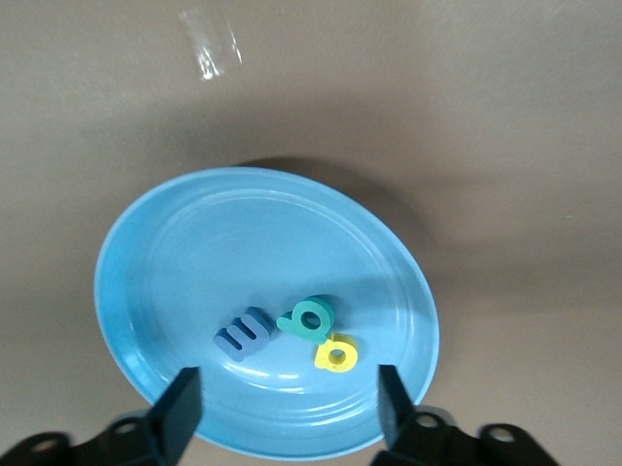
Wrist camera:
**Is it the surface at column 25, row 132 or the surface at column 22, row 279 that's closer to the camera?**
the surface at column 25, row 132

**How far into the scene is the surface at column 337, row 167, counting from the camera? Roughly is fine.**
0.19m

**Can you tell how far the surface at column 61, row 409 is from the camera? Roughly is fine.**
0.30m

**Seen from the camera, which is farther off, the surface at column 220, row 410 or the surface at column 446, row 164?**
the surface at column 220, row 410

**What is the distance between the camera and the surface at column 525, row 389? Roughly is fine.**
0.23m

